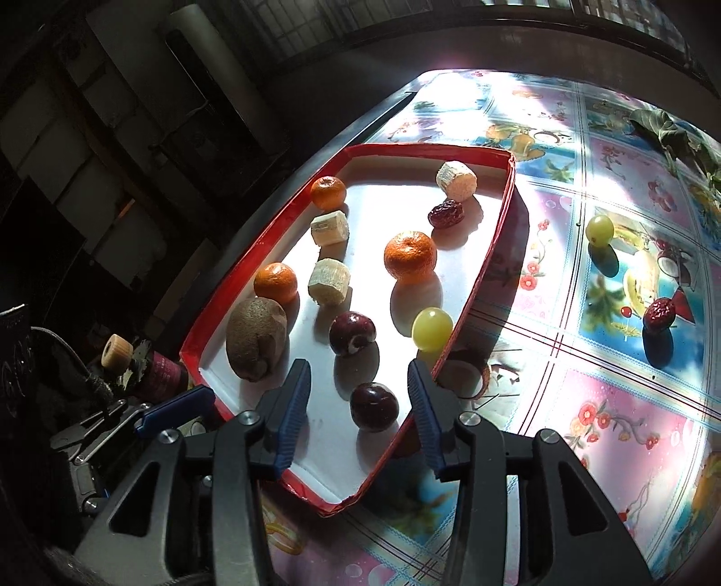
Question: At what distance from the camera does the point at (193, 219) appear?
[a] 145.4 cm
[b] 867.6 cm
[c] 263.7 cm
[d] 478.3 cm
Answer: a

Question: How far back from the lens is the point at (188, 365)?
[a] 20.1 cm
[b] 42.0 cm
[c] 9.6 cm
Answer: a

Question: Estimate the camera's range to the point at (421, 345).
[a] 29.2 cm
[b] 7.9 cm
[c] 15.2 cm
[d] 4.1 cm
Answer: c

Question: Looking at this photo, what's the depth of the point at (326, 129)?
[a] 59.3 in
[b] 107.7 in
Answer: a

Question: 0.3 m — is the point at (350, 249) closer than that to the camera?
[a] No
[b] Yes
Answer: b

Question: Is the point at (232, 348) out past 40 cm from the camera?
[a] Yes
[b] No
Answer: b

